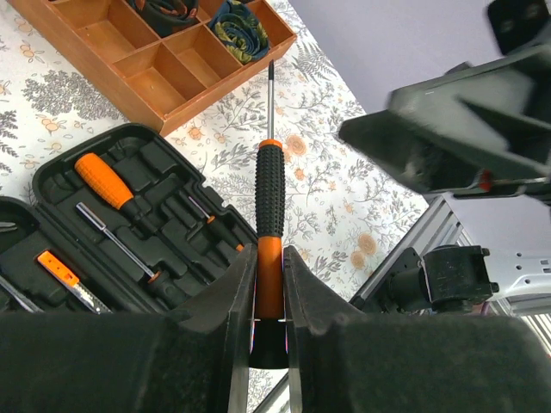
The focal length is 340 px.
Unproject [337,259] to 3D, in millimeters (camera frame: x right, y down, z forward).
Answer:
(92, 73, 509)

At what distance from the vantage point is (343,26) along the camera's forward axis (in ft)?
2.338

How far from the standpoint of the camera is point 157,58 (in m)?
0.441

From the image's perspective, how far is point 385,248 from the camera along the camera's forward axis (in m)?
0.577

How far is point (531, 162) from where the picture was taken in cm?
15.4

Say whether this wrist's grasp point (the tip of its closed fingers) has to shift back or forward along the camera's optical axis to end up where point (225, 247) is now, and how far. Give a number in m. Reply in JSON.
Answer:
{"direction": "forward", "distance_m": 0.236}

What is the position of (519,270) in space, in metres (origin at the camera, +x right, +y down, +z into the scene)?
(0.303, 0.075, 0.415)

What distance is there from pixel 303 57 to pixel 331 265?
0.425m

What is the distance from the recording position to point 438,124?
15.8cm

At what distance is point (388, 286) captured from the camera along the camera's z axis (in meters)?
0.526

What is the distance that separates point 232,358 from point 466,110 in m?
0.160

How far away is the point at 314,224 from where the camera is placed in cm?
51.1

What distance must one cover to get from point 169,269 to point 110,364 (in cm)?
33.1

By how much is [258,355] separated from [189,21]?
450 millimetres

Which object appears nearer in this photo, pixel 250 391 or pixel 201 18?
pixel 250 391

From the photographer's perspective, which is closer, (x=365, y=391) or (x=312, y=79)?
(x=365, y=391)

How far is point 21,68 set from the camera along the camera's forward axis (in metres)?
0.364

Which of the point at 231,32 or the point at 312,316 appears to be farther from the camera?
the point at 231,32

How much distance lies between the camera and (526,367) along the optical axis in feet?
0.102

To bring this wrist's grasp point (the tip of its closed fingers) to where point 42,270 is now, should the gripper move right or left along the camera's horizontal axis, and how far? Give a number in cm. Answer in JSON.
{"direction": "left", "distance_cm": 19.7}

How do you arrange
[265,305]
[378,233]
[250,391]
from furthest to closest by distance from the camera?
[378,233], [250,391], [265,305]

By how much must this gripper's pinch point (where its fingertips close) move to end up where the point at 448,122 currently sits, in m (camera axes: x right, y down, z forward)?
(0.086, -0.061, 0.010)

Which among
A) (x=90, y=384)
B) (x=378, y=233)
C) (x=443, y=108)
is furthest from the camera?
(x=378, y=233)

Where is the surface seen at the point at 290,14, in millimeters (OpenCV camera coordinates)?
(28, -419, 706)

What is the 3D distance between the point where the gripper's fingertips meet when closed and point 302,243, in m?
0.338

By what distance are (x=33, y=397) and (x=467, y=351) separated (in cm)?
4.0

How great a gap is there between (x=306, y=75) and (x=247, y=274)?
2.014 ft
